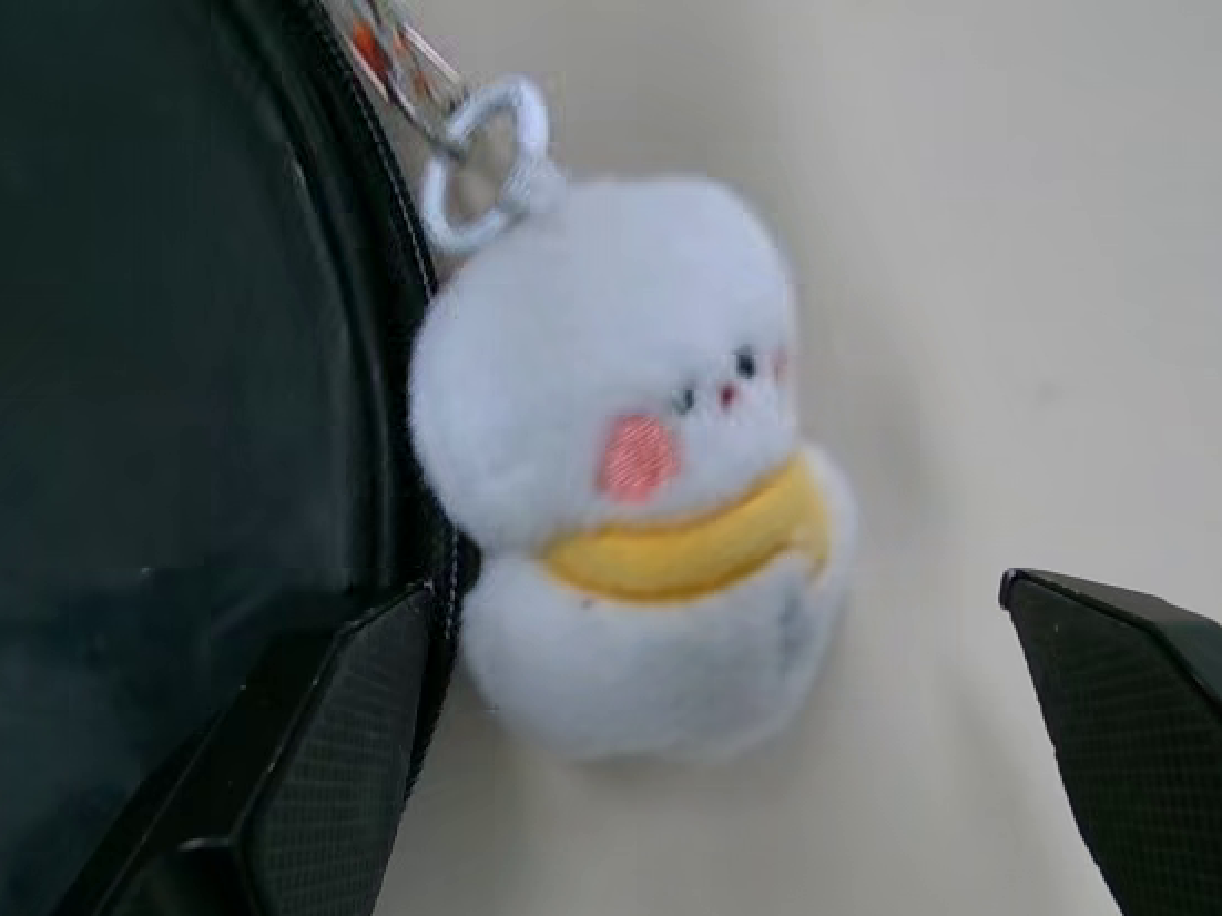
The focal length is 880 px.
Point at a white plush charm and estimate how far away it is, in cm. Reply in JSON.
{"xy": [637, 489], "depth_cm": 9.0}
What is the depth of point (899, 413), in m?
0.121
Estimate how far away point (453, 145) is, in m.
0.107
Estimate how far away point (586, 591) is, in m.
0.094
